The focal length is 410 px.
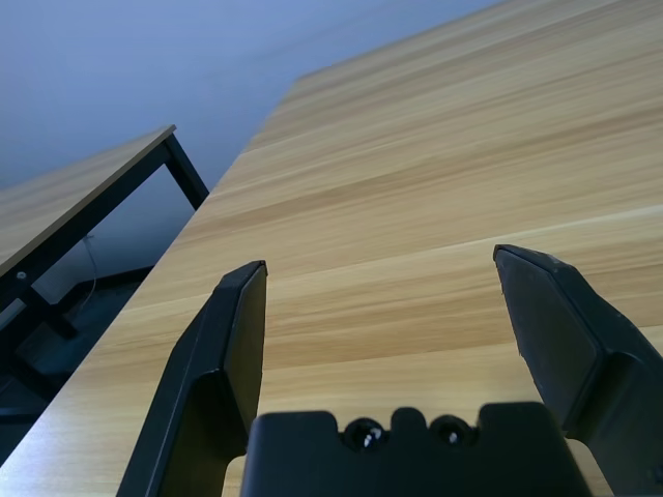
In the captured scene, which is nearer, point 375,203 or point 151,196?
point 375,203

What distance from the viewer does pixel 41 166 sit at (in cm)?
157.9

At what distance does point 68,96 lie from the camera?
1.362 metres

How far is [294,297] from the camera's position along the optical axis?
28.0cm

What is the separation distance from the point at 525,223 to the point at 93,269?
6.797 ft

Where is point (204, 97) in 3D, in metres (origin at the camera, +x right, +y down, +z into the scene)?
(-0.393, -0.479, 1.260)

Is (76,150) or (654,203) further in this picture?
(76,150)

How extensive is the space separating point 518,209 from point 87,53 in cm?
144.1

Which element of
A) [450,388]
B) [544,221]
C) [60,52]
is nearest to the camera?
[450,388]

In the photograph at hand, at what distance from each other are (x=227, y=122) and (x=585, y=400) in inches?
53.14

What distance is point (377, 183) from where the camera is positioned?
371 mm

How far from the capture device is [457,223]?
0.276 m

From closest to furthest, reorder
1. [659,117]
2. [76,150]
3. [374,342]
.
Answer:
[374,342]
[659,117]
[76,150]

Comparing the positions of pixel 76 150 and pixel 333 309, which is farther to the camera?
pixel 76 150

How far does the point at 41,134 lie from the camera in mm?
1484

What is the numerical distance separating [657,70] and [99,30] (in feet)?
4.518

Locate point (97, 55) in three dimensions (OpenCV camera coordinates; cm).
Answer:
(-72.0, -60.7, 124.5)

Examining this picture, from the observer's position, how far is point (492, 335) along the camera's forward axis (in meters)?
0.195

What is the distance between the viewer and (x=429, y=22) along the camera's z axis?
38.40 inches

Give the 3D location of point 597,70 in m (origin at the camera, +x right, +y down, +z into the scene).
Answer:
(0.255, -0.173, 0.385)

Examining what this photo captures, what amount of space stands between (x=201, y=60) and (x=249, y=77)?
149 mm

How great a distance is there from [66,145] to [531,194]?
169.2cm

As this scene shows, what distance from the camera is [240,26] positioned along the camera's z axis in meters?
1.097
